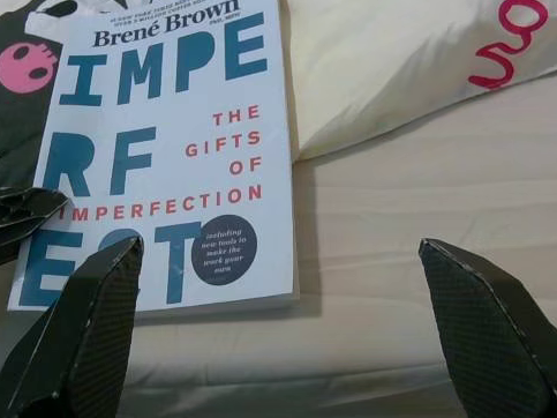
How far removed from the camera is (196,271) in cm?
22.2

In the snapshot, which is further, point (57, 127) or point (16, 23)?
point (16, 23)

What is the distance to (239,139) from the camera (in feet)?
0.795

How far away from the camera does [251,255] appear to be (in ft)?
0.719

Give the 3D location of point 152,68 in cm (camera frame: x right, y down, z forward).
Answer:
(-7.3, -8.0, 26.7)

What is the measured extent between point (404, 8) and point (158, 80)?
0.135m

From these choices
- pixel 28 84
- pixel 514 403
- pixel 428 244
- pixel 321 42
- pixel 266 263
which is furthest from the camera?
pixel 28 84

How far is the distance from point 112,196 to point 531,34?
21.8 centimetres

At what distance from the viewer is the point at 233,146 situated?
0.792 ft

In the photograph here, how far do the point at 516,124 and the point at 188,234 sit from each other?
0.544 feet

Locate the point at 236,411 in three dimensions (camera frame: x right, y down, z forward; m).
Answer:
(-0.023, 0.108, 0.256)

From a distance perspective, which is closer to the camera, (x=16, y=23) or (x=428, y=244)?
(x=428, y=244)

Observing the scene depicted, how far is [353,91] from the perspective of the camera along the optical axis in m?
0.238

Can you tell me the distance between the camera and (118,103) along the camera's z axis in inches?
10.36

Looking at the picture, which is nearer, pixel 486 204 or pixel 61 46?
pixel 486 204

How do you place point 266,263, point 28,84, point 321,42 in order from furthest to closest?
point 28,84 → point 321,42 → point 266,263

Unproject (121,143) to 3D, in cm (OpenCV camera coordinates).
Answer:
(-8.6, -3.5, 25.2)

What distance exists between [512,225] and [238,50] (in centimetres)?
16.1

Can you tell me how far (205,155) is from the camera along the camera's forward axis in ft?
0.797

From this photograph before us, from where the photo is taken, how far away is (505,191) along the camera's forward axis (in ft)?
0.733

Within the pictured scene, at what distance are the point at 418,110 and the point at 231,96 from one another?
9.5 centimetres

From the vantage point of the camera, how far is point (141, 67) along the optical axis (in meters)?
0.269

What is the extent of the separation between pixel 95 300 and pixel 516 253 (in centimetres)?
18.8
